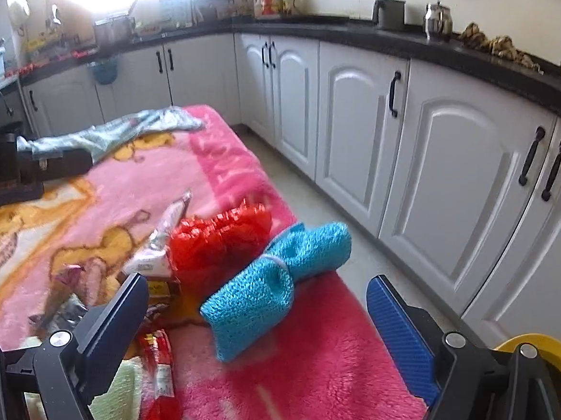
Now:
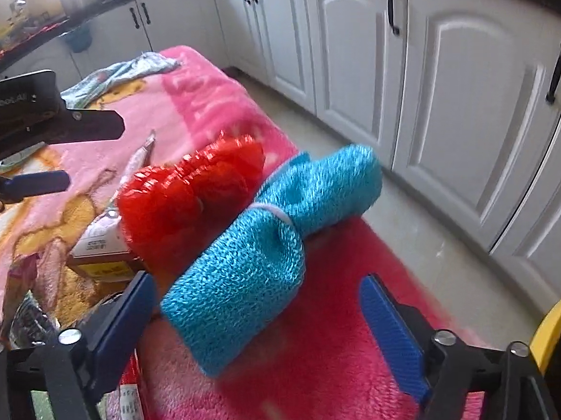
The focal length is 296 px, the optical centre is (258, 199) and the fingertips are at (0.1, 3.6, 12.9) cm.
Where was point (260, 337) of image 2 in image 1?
[259, 341]
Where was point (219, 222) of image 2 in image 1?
[236, 264]
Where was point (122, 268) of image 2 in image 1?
[162, 287]
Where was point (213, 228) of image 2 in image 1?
[232, 268]
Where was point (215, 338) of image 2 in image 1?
[234, 333]
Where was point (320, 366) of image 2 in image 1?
[297, 364]
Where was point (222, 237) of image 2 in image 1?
[242, 273]
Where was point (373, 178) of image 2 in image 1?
[345, 246]
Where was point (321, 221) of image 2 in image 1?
[307, 271]
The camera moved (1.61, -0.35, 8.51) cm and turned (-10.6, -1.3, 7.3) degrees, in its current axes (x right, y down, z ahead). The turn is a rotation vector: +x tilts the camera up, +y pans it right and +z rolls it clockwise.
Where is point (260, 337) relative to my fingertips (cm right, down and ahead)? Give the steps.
Same point in image 1: (259, 341)
Lens distortion: too large to triangulate
Depth: about 14.9 cm
Right of the camera: about 0.1 cm
Down from the camera: about 7.6 cm
From the fingertips = (right, down, depth) - fingertips = (0.1, 7.6, 14.9) - (0.1, 3.6, 12.9) = (0.0, 4.0, 2.0) cm
If I closed now, would that point be between the fingertips? no
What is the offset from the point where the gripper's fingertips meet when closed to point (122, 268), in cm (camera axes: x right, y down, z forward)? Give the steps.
Same point in image 1: (162, 287)
Lens distortion: too large to triangulate
Depth: about 17.4 cm
Right of the camera: about -8.8 cm
Down from the camera: about 4.5 cm
From the fingertips = (right, down, depth) - fingertips = (-8.8, 4.5, 17.4) - (0.1, 3.6, 12.9) = (-8.9, 0.9, 4.5) cm
If I closed now, would that point be between the fingertips? no
